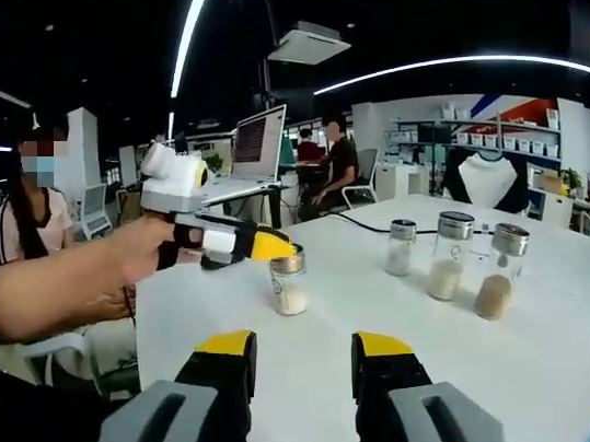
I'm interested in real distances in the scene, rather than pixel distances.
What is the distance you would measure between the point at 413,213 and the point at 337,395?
71.3 centimetres

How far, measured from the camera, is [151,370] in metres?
0.187

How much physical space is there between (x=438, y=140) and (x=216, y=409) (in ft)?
13.136

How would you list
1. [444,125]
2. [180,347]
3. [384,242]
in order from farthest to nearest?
[444,125]
[384,242]
[180,347]

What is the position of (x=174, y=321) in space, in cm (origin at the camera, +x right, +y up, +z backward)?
(-17.8, -14.4, -28.2)

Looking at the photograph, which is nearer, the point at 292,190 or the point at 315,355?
the point at 315,355

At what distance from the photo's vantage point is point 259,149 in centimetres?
75.6

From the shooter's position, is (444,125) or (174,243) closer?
(174,243)

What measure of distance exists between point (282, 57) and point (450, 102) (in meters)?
3.793

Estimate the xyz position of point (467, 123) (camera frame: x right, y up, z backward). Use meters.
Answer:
(3.689, 2.175, -3.609)

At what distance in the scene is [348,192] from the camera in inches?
82.50

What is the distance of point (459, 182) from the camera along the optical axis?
93.6cm

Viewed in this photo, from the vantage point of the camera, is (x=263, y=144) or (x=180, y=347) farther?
(x=263, y=144)

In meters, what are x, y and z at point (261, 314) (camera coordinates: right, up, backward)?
(-0.048, -0.130, -0.301)

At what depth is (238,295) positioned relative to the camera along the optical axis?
350 millimetres

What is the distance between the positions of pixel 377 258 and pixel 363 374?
39.5 centimetres

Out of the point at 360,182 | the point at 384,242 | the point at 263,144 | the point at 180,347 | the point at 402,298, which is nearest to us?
the point at 180,347

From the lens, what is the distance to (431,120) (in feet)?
14.025

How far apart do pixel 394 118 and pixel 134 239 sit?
6.297 metres

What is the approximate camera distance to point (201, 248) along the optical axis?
23.7 cm

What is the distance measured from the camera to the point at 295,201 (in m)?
2.235

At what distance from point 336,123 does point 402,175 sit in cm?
170.0

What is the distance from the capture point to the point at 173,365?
7.87 inches
